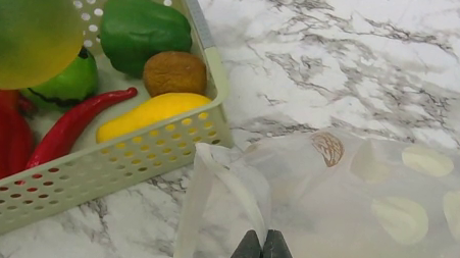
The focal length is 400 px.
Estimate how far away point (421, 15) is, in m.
0.46
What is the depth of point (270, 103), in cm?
42.5
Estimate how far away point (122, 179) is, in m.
0.38
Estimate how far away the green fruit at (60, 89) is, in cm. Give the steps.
Physical size ≈ 7.5 cm
Edges: (37, 106), (96, 64)
Size in the image = √((96 - 37)² + (106 - 64)²) = 72 px
Depth = focal length × physical size / size in the image = 400 × 7.5 / 72 = 41.7 cm
